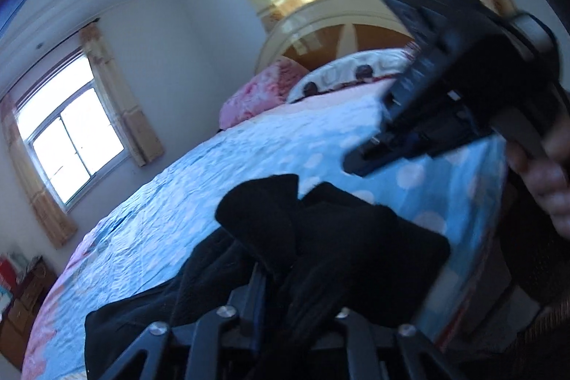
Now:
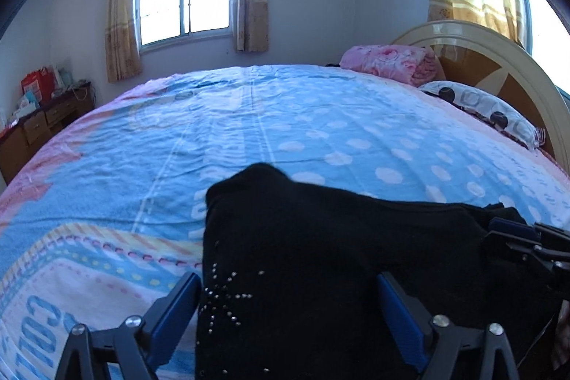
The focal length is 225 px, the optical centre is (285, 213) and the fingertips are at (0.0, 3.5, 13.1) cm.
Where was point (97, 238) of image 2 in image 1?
out of view
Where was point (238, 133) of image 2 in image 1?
[129, 269]
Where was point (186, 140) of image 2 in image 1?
[104, 293]
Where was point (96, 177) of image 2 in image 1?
[66, 345]
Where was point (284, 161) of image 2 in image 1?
[147, 281]
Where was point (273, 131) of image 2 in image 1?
[147, 254]
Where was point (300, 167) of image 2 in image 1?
[155, 281]
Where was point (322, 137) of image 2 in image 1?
[175, 238]
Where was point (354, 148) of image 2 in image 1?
[192, 235]
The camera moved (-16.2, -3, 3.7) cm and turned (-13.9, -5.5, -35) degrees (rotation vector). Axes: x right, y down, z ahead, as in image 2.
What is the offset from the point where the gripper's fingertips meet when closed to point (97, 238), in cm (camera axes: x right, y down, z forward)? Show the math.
In image 1: out of view, so can't triangulate
Depth ~ 13.7 cm
Right of the camera ~ -15.6 cm
Down from the camera ~ 2.1 cm
From the fingertips = (right, down, depth) - fingertips = (-15.6, 2.1, 13.7) - (0.0, 3.5, 13.1) = (-15.6, -1.4, 0.6) cm
Between the fingers? no
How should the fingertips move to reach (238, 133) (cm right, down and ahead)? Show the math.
In image 1: (129, 269)
Lens distortion: too large to triangulate
Depth ~ 29.5 cm
Right of the camera ~ -6.5 cm
Down from the camera ~ -11.2 cm
From the fingertips = (right, down, depth) - fingertips = (-6.5, -11.2, 29.5) - (0.0, 3.5, 13.1) = (-6.5, -14.7, 16.4) cm
Between the fingers? no
